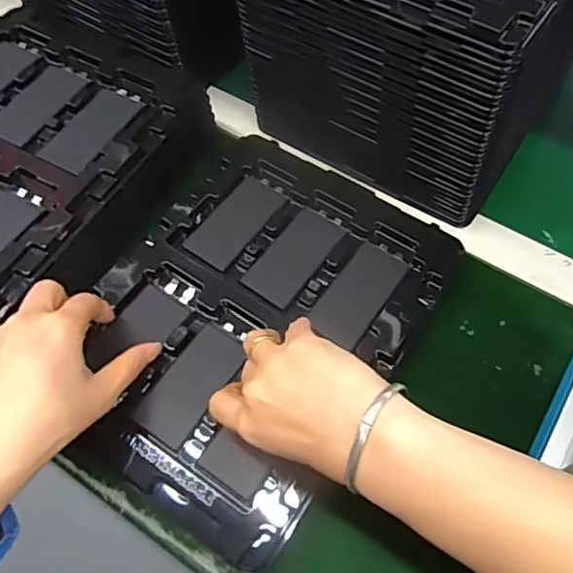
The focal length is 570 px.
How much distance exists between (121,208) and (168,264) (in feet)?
0.19

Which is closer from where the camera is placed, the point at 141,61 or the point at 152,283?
the point at 152,283

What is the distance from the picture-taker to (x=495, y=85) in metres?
0.35

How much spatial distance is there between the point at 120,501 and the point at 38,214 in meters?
0.21

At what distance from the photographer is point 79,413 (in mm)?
352

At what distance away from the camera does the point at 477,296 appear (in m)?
0.44

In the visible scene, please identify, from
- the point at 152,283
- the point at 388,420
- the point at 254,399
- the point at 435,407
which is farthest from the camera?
the point at 152,283

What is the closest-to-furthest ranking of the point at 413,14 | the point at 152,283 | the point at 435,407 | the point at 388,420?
the point at 388,420 → the point at 413,14 → the point at 435,407 → the point at 152,283

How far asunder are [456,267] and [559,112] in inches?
9.23

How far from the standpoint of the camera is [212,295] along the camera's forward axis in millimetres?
442

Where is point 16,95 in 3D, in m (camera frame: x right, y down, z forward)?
(-0.224, -0.162, 0.503)

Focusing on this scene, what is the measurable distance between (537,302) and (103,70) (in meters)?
0.42

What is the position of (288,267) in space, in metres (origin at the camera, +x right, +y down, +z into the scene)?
(0.003, -0.015, 0.447)

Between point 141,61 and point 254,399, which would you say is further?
point 141,61

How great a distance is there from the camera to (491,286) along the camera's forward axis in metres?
0.45

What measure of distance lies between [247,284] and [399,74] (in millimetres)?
190

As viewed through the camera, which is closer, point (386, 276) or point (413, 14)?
point (413, 14)

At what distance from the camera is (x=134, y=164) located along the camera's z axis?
0.46 m

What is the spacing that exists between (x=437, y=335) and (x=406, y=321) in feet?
0.10

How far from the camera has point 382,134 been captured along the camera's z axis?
0.44 meters

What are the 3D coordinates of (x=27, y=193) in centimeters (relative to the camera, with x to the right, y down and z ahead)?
(-19.3, -7.1, 45.6)

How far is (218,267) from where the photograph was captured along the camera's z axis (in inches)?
17.86

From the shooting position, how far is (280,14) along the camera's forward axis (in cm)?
40.4
